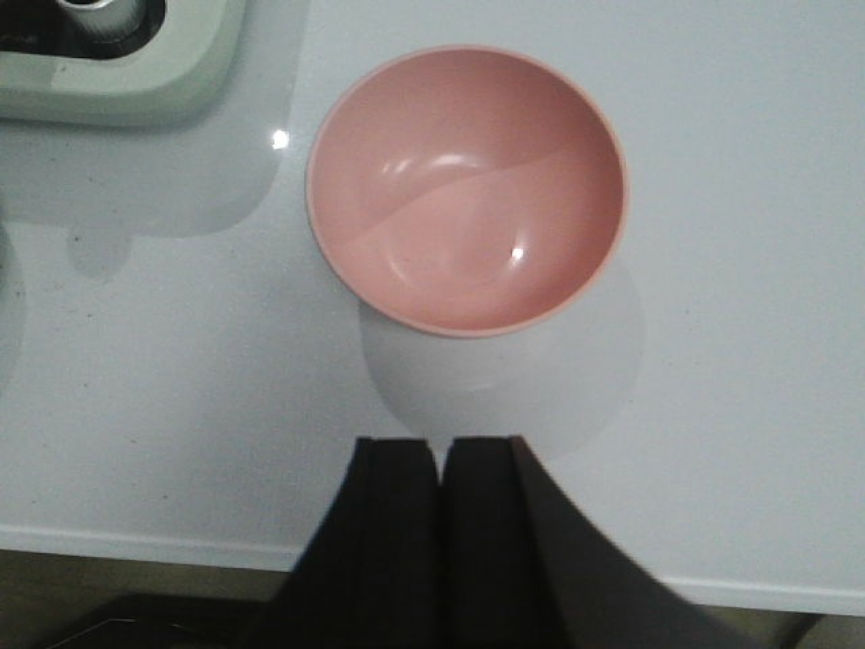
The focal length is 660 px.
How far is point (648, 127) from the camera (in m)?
0.356
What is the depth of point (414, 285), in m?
0.313
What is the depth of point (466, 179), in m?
0.322
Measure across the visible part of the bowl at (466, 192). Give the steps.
Physical size ≈ 13.9 cm
Edge pixels: (307, 191), (625, 191)
Size in the image = 625 − 307 = 318 px
